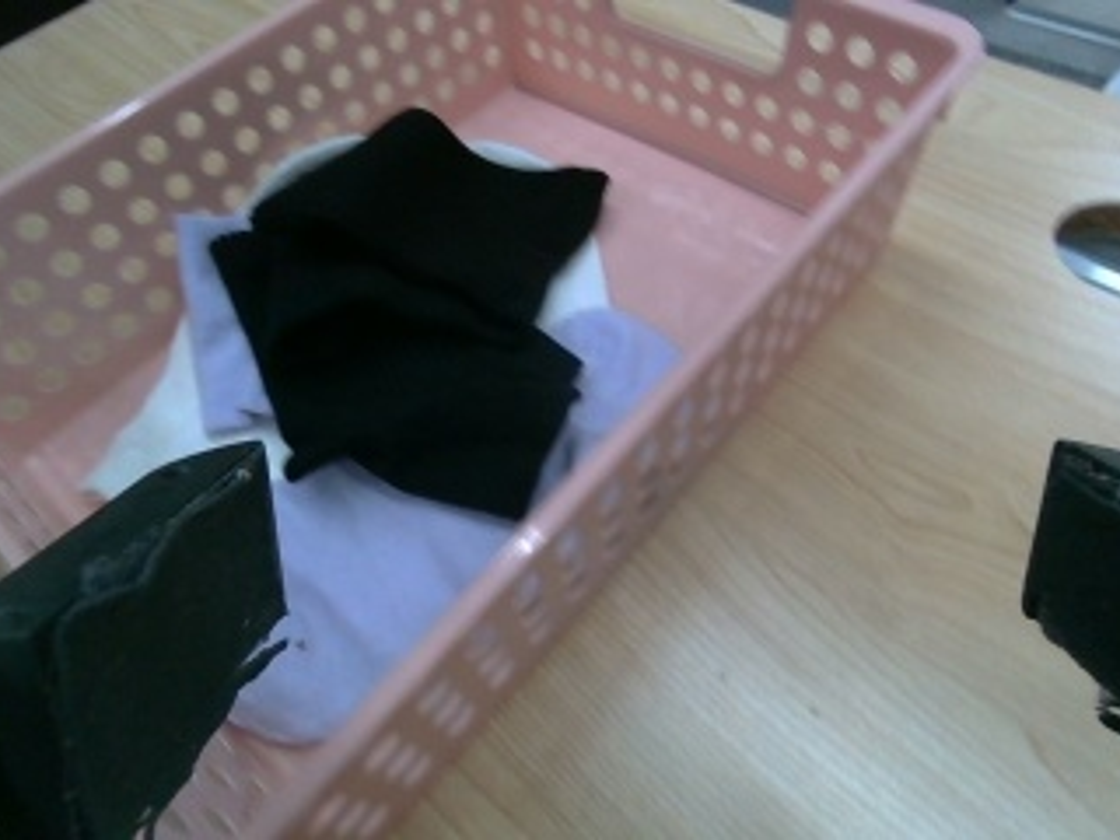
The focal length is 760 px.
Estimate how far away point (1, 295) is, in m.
0.24
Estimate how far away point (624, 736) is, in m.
0.20
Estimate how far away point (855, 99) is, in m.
0.25
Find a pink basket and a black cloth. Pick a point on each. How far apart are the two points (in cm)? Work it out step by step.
Pink basket: pixel (8, 316), depth ≈ 24.2 cm
Black cloth: pixel (400, 253), depth ≈ 24.7 cm
Difference in the image plane ≈ 12.7 cm
Depth difference = 24.7 - 24.2 = 0.5 cm
Distance = sqrt(difference in the image plane^2 + depth difference^2) = sqrt(12.7^2 + 0.5^2) = 12.7 cm
